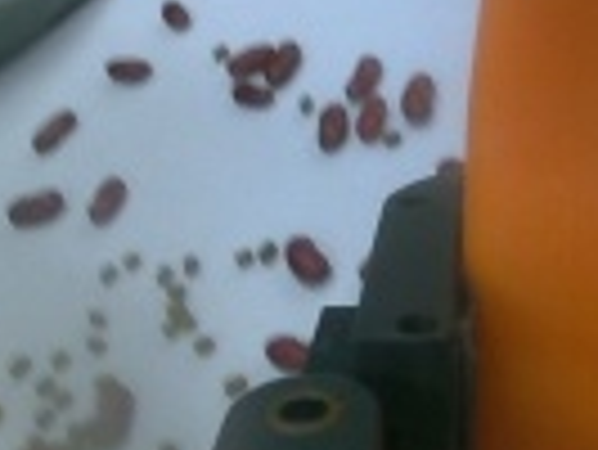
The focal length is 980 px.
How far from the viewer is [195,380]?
0.25 meters

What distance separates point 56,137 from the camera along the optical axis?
12.73 inches

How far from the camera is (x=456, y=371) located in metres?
0.07

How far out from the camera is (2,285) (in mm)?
296

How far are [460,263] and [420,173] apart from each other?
0.18m

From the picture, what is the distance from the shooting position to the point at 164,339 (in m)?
0.26

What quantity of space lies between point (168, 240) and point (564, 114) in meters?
0.21

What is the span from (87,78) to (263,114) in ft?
0.23

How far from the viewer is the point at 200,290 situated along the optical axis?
0.27 m

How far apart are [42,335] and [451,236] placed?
0.21 metres

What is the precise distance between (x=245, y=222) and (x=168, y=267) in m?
0.02

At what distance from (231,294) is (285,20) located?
0.10 m

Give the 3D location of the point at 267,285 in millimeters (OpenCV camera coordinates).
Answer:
(-7, 16, 263)

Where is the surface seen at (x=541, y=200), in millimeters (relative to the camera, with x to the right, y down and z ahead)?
(20, -2, 80)

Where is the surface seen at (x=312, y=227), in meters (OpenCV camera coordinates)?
(0.005, 0.000, 0.269)

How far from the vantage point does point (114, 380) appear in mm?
261

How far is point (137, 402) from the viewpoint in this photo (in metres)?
0.26

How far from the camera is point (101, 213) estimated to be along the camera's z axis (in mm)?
296
